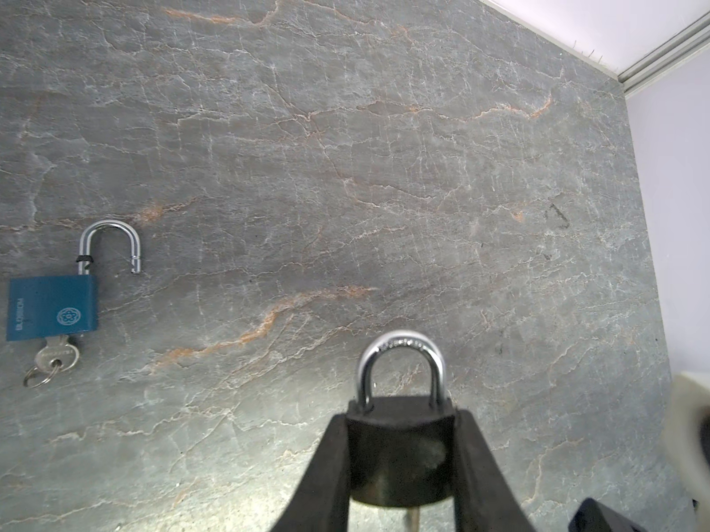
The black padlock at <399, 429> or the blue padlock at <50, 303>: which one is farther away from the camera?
The blue padlock, it's more distant.

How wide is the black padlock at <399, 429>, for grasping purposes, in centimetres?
Close to 3.1 centimetres.

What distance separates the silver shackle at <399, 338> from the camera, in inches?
Its depth is about 3.3 inches.

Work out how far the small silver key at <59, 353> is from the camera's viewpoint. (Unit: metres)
Its depth is about 0.186 metres.

